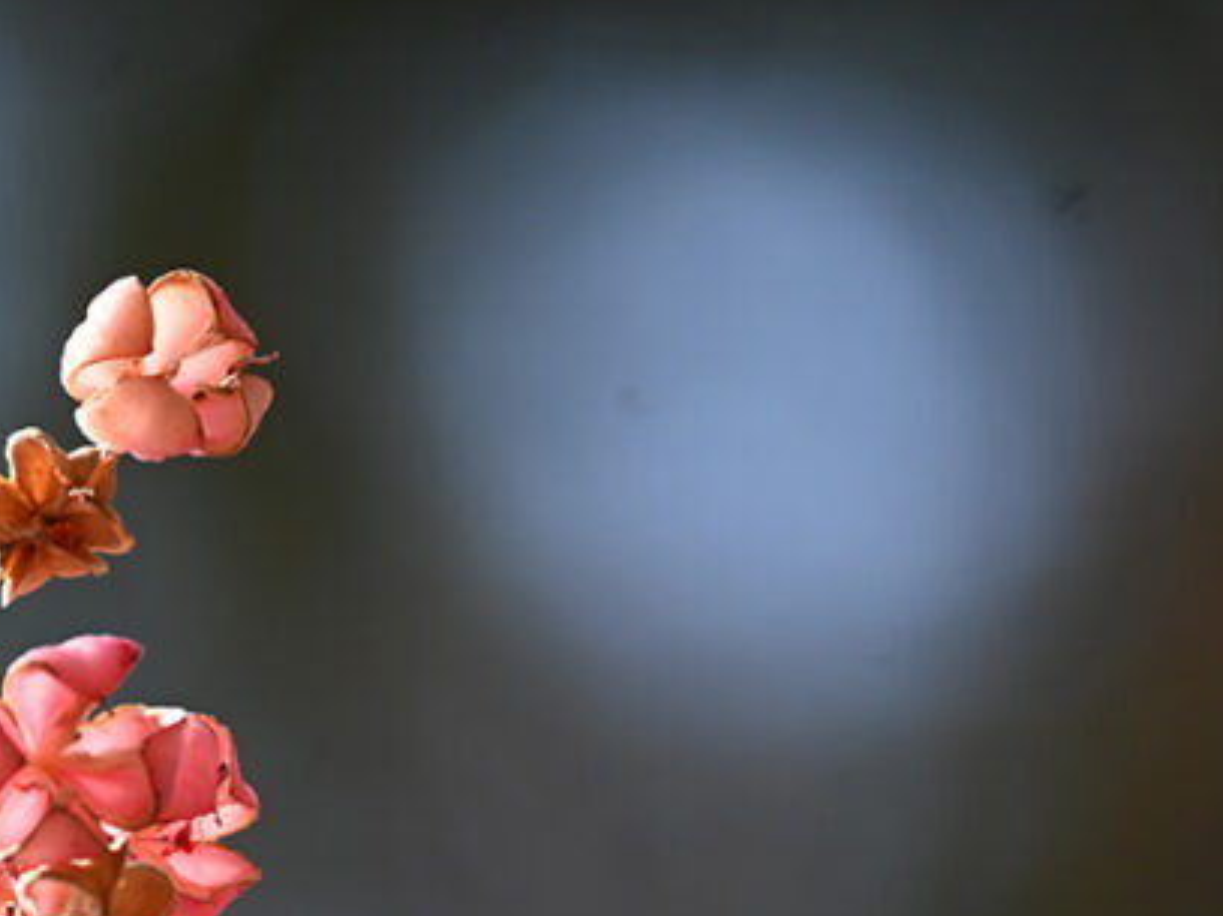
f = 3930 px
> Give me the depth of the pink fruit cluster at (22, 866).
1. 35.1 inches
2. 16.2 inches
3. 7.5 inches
3
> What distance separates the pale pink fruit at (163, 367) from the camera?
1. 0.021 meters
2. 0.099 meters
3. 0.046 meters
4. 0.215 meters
4
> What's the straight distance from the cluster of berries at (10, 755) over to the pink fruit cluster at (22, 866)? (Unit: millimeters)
5 millimeters
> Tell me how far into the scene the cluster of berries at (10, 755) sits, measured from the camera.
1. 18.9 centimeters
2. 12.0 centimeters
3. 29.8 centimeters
1
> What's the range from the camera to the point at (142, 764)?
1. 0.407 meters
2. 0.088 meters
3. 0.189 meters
3
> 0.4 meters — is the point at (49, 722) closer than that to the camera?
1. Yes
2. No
1
